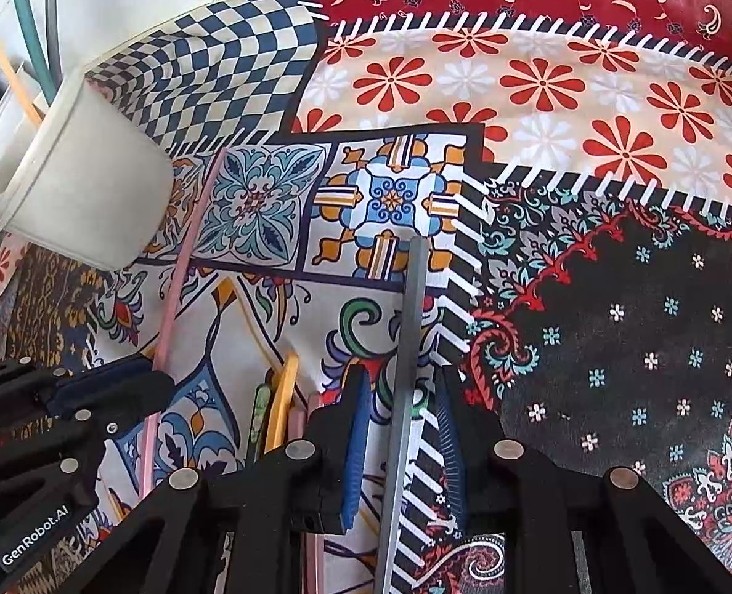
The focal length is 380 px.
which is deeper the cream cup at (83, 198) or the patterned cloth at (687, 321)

the cream cup

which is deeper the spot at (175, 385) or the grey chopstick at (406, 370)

the spot at (175, 385)

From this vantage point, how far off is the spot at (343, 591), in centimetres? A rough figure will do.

12 centimetres

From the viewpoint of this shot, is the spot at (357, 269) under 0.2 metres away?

yep

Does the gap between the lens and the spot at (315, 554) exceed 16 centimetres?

nope

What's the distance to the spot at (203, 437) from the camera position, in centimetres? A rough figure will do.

15 centimetres

